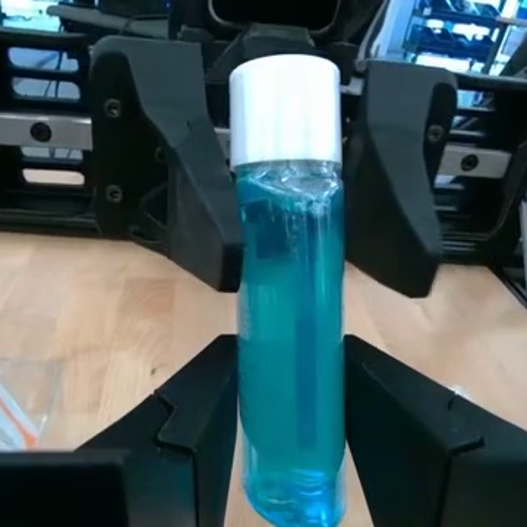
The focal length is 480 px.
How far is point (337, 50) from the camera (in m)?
0.16
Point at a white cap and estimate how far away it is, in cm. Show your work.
Location: (284, 107)
Opposite edges: (230, 113), (340, 110)
Span in pixels = sqrt((340 - 230)^2 + (113 - 110)^2) = 110 px
True span ≈ 2.1 cm
Depth = focal length * true span / span in pixels = 480 * 2.1 / 110 = 9.2 cm
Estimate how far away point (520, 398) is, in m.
0.38
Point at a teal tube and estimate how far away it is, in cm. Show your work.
Location: (290, 293)
Opposite edges: (238, 292), (342, 289)
Span in pixels = sqrt((342 - 238)^2 + (292 - 289)^2) = 104 px
True span ≈ 2.0 cm
Depth = focal length * true span / span in pixels = 480 * 2.0 / 104 = 9.2 cm
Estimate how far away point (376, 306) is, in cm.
46.6
